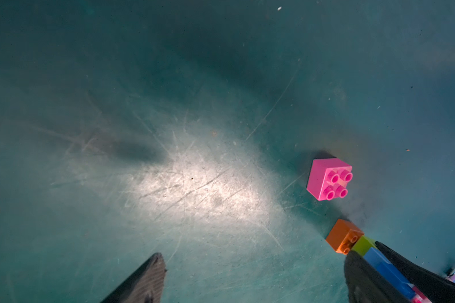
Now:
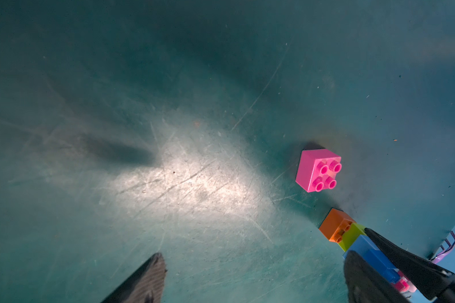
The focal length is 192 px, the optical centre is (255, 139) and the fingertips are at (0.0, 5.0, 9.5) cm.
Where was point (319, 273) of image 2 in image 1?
[330, 283]
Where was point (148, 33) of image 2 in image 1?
[175, 53]
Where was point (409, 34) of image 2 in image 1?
[420, 46]
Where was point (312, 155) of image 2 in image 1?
[323, 164]
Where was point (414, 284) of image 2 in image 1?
[428, 297]
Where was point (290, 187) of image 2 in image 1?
[301, 195]
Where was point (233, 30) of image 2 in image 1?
[249, 48]
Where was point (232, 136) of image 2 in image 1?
[247, 145]
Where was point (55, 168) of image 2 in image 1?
[89, 173]
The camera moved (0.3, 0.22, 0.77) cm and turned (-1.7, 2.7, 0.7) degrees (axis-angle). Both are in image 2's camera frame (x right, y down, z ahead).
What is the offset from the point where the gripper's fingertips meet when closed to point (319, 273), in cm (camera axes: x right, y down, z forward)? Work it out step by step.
Match in image 1: (330, 283)
Lens distortion: small
Without the rotation = (330, 283) rotated by (1.7, -2.7, -0.7) degrees = (320, 271)
Parallax in y = 271 − 273 = -2 px, too small to triangulate
Estimated depth ≈ 28.8 cm
Right of the camera ≈ 9.7 cm
Down from the camera ≈ 18.7 cm
From the fingertips = (right, down, depth) − fingertips = (9.7, 18.7, 28.8) − (0.0, 5.0, 9.5) = (9.7, 13.7, 19.3) cm
Between the fingers? no
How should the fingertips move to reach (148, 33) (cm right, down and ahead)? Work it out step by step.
Match in image 1: (175, 53)
Lens distortion: small
Without the rotation = (175, 53) rotated by (1.7, -2.7, -0.7) degrees = (162, 45)
Parallax in x = 162 − 148 = 14 px
Pixels from centre = 162 − 255 = -93 px
Depth = (focal length × move right − pixels from centre × move ahead) ÷ parallax = (192 × 0.3 − (-93) × 0.77) ÷ 14 = (57.6 − (-71.61)) ÷ 14 = 129.21 ÷ 14 = 9.2 cm
Right of the camera ≈ -5.1 cm
Down from the camera ≈ -4.8 cm
From the fingertips = (right, down, depth) − fingertips = (-5.1, -4.8, 9.2) − (0.0, 5.0, 9.5) = (-5.1, -9.8, -0.3) cm
Between the fingers? no
